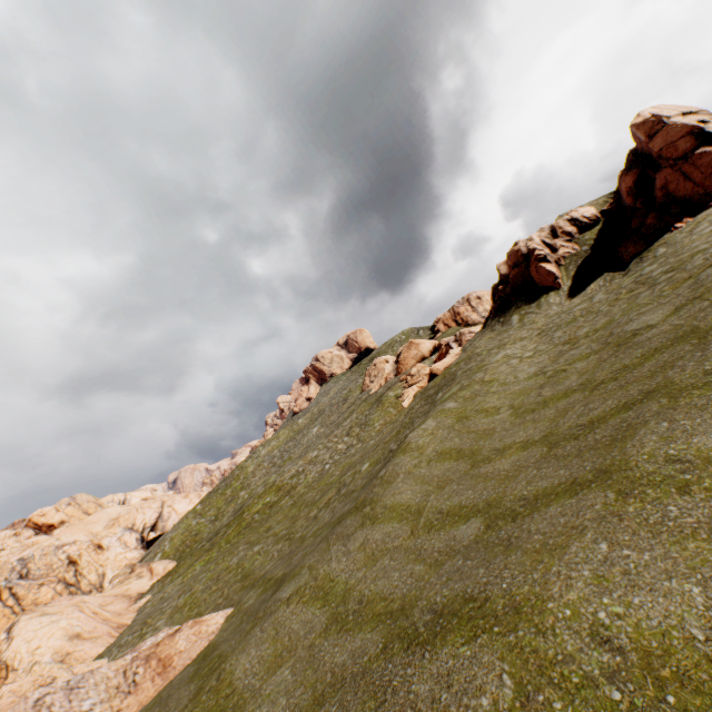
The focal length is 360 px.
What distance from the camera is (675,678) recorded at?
9.63ft

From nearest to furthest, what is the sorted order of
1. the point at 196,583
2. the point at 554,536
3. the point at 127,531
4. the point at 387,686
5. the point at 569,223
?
the point at 387,686 → the point at 554,536 → the point at 196,583 → the point at 569,223 → the point at 127,531

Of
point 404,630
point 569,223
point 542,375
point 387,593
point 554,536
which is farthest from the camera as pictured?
point 569,223

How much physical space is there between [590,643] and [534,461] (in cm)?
606

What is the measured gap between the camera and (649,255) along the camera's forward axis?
21.3 m

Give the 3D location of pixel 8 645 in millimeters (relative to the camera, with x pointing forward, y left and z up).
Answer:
(25688, 25085, -20911)

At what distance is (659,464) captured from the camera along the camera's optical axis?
17.5ft

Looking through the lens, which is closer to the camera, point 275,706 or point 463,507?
point 275,706

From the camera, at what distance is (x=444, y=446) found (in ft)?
47.1

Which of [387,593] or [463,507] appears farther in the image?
[463,507]

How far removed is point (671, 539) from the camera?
4.09 m

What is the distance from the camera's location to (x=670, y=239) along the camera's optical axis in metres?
20.8

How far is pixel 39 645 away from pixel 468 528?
34.9m

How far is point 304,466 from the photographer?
2004 inches

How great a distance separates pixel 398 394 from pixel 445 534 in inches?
1770

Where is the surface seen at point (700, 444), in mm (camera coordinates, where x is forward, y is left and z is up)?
(5273, -5100, -1310)

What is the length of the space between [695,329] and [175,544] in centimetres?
7535

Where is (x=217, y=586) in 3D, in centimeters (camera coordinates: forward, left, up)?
(2306, 897, -1495)

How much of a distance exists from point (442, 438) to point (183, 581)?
113 ft

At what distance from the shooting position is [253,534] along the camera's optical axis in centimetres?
2923

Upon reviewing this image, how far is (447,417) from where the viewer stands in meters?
17.0

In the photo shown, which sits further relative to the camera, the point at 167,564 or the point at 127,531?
the point at 127,531

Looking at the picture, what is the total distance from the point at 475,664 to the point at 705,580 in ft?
8.21
